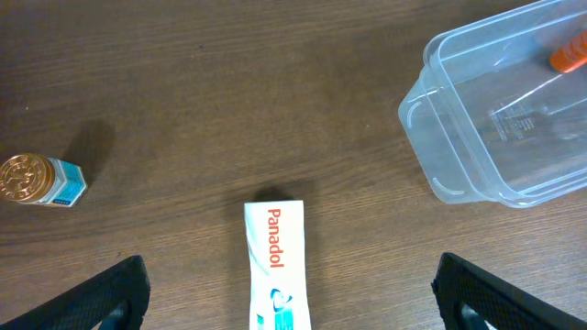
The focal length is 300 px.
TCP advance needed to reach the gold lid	0.135 metres
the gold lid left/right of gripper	left
